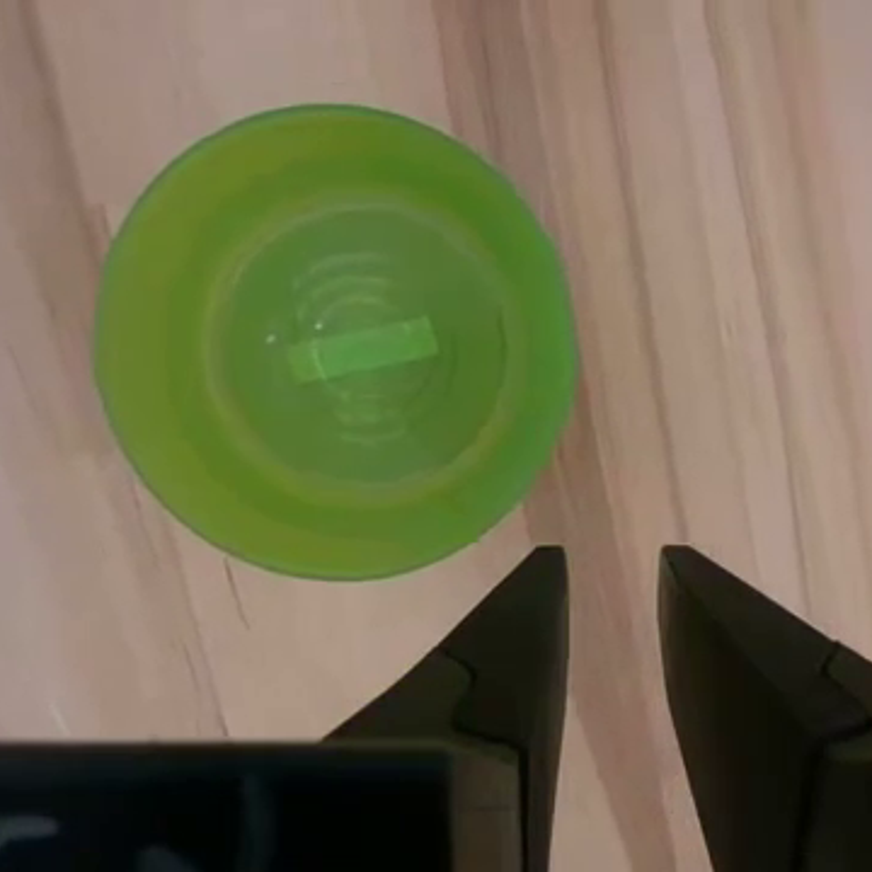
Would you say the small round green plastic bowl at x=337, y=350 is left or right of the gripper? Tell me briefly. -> Left, no doubt.
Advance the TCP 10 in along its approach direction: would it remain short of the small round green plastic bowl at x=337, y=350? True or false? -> False.
